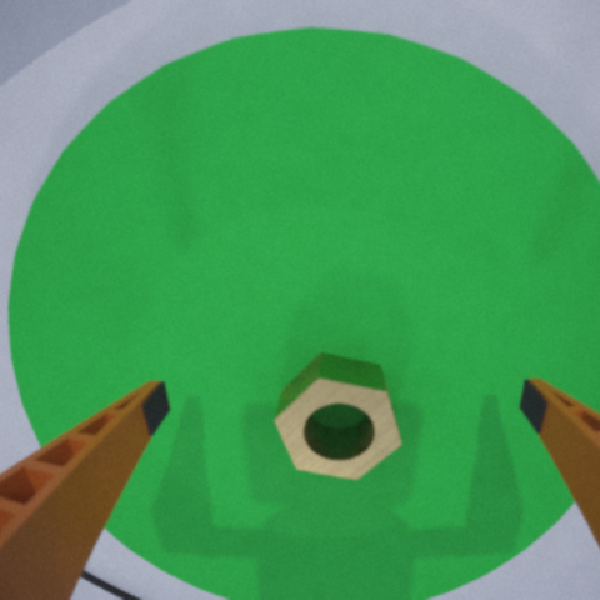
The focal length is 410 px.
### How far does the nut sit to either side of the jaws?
0.4 cm to the left.

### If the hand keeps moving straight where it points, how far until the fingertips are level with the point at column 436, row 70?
1.9 cm.

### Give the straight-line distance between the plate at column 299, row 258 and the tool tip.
5.0 cm.

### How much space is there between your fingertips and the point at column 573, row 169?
10.4 cm.

